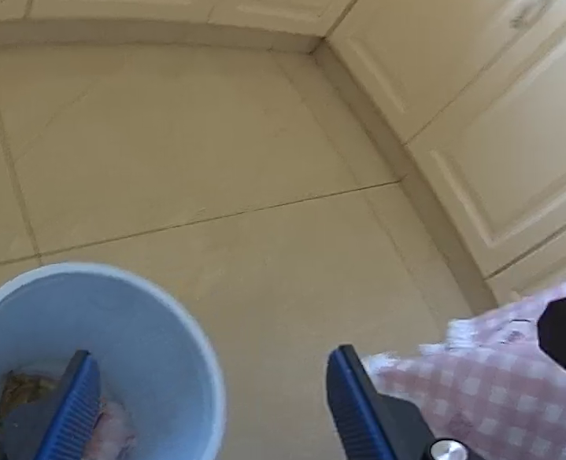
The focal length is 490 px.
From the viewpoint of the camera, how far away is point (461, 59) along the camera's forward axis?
108.8 centimetres

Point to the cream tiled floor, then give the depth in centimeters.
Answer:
[207, 150], 97.9 centimeters

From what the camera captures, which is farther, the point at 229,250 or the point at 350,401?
the point at 229,250

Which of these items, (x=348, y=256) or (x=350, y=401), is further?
(x=348, y=256)

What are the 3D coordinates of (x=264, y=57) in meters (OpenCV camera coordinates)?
(-0.041, -0.483, 1.295)

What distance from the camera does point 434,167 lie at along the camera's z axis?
1.21 meters

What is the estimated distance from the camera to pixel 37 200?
0.71 meters

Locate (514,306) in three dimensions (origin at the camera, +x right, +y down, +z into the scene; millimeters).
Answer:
(261, 82, 494)

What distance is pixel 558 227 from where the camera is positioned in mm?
991

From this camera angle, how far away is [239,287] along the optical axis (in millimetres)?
845

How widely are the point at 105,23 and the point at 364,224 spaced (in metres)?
0.74

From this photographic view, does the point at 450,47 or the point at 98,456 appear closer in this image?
the point at 98,456

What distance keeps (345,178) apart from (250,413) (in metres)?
0.65

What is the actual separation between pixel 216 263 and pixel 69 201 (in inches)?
10.91

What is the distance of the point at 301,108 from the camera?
124.6cm

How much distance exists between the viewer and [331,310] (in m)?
0.94

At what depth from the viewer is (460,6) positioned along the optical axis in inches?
41.29

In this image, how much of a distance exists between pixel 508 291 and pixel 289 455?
2.303 feet
